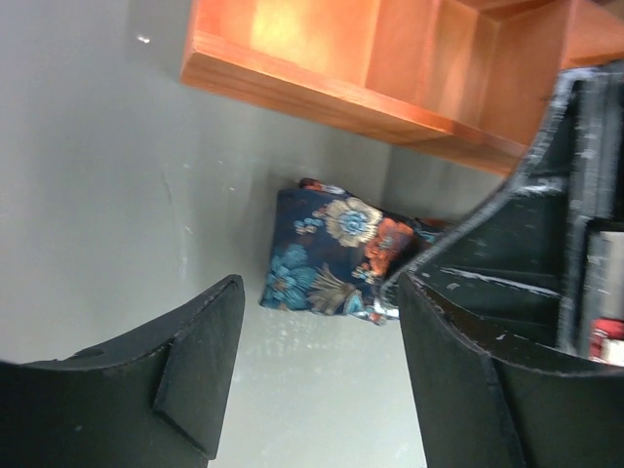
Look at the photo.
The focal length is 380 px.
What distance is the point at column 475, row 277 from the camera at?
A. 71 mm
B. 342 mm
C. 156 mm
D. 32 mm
C
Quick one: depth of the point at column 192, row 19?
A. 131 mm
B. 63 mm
A
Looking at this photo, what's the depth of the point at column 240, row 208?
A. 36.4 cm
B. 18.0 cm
B
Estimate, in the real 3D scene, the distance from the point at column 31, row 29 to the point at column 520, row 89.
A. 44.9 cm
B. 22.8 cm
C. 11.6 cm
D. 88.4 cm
B
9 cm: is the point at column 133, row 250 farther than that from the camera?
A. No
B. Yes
B
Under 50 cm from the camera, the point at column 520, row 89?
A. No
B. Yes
B
